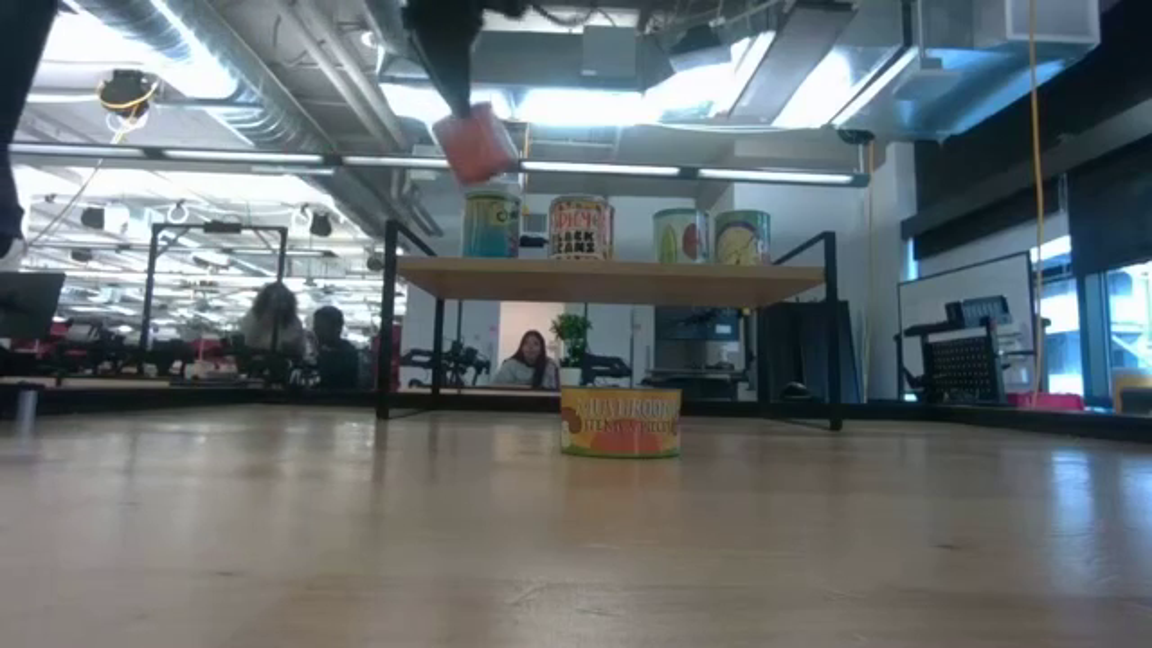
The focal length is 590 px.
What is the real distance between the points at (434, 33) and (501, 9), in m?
0.090
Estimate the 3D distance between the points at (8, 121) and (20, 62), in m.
0.041
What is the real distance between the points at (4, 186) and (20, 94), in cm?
7.0
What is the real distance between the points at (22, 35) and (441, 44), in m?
0.283
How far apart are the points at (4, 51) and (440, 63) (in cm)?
28.7
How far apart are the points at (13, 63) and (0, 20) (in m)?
0.026
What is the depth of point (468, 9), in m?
0.480
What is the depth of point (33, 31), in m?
0.407
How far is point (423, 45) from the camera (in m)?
0.487
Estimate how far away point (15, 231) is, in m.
0.413
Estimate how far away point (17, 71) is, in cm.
40.1
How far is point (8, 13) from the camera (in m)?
0.386
